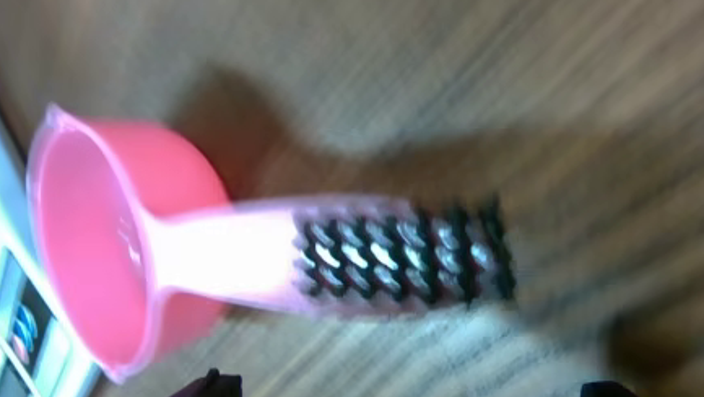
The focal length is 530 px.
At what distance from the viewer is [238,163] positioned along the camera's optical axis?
0.16 metres

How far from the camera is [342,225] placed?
0.09 metres

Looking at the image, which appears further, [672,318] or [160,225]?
[160,225]

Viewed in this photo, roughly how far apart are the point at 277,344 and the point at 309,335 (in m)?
0.02

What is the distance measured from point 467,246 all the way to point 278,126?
7.9cm

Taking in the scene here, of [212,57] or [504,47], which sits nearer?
[504,47]

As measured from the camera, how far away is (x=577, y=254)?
95 millimetres

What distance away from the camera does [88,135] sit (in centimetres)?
14.9

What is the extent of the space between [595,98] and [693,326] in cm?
4.3

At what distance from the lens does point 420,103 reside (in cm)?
11.4

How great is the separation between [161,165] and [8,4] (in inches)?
6.66

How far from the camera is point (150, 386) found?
0.743ft

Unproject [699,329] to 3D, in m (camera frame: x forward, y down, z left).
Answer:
(0.082, 0.022, -0.059)

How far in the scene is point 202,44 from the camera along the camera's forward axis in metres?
0.16

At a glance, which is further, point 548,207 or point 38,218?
point 38,218

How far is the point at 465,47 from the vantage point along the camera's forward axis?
0.10 meters

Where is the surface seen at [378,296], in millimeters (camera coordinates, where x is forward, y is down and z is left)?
(90, 17, -5)

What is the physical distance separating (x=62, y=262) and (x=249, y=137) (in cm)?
7.8

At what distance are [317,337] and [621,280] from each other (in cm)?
8.6

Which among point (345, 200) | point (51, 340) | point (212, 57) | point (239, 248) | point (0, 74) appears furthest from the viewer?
point (0, 74)

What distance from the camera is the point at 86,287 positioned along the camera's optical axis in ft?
0.59

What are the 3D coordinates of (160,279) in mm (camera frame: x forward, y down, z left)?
(131, 19, 45)

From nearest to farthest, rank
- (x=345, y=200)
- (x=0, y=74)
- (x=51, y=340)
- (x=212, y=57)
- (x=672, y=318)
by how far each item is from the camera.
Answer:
(x=672, y=318), (x=345, y=200), (x=212, y=57), (x=51, y=340), (x=0, y=74)
